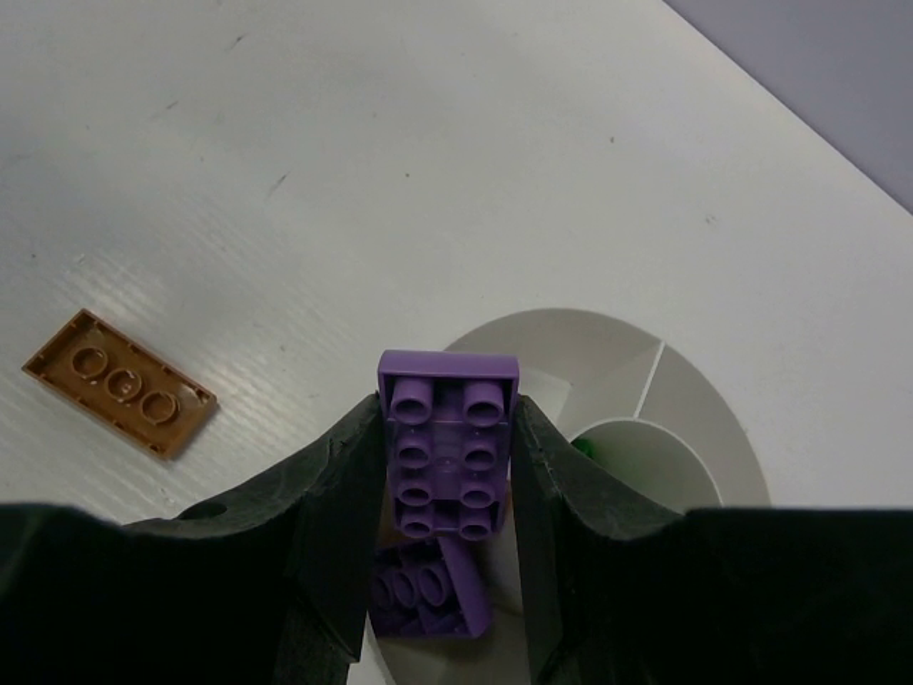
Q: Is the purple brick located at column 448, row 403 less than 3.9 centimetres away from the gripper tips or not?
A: yep
